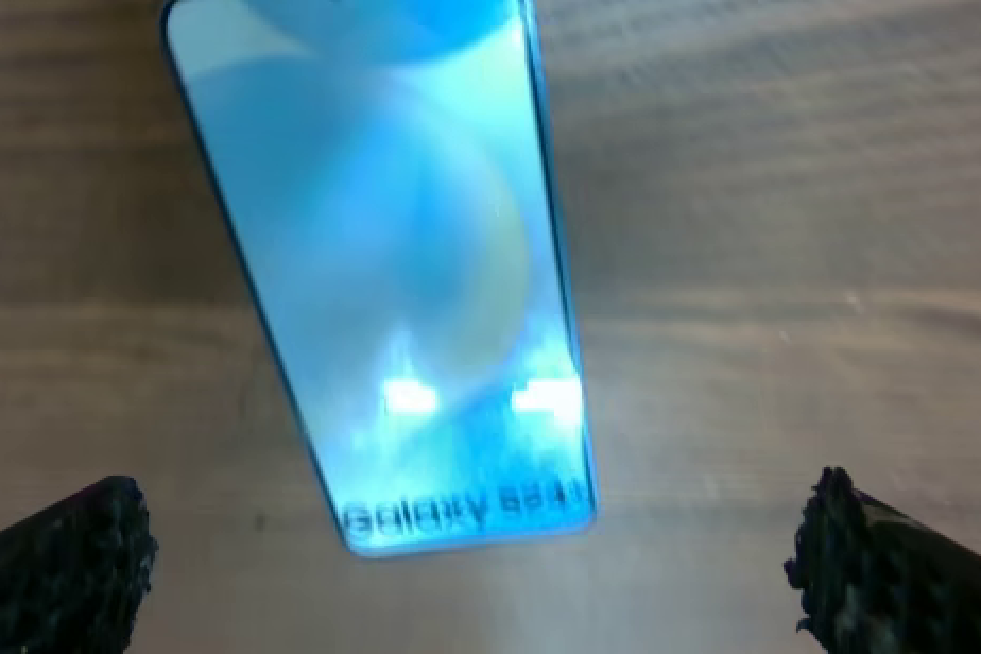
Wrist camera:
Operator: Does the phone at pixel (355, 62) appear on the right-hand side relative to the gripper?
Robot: nope
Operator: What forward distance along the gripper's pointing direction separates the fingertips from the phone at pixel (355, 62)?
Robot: Close to 71 millimeters.
